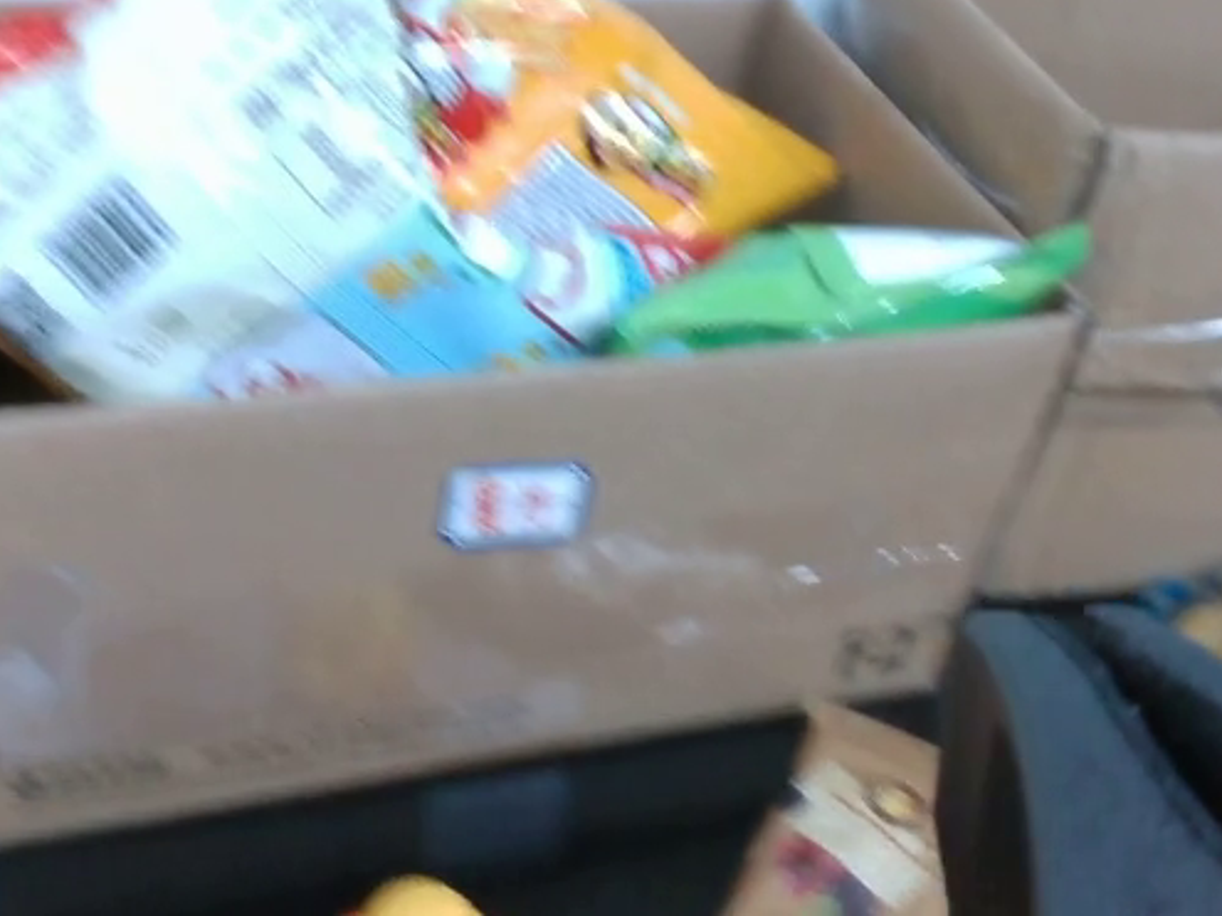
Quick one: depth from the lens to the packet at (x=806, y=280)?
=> 38.4 cm
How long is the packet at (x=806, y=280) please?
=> 12.0 cm
